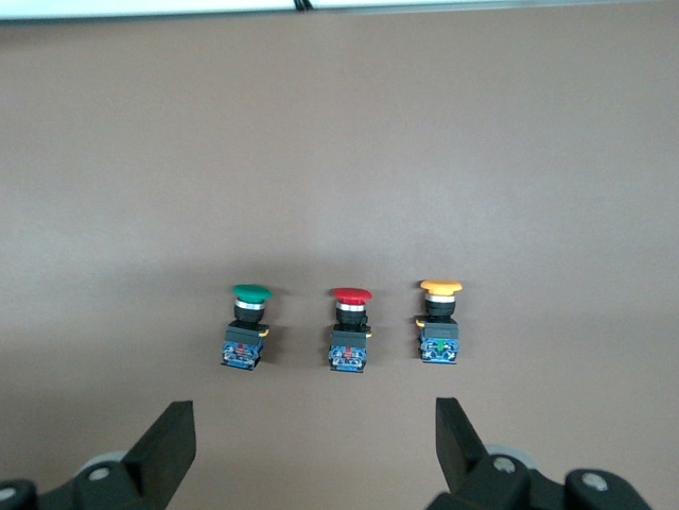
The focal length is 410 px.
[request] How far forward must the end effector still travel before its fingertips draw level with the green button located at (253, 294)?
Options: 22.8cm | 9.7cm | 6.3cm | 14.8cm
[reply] 22.8cm
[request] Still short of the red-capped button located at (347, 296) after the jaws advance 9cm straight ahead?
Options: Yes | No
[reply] Yes
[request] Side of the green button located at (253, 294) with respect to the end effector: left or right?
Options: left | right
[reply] left
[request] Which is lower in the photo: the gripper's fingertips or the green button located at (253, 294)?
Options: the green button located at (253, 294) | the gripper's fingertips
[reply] the gripper's fingertips
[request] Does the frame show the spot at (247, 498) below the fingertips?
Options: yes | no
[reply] yes
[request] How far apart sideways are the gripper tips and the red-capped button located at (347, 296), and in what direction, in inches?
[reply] right 0.7in
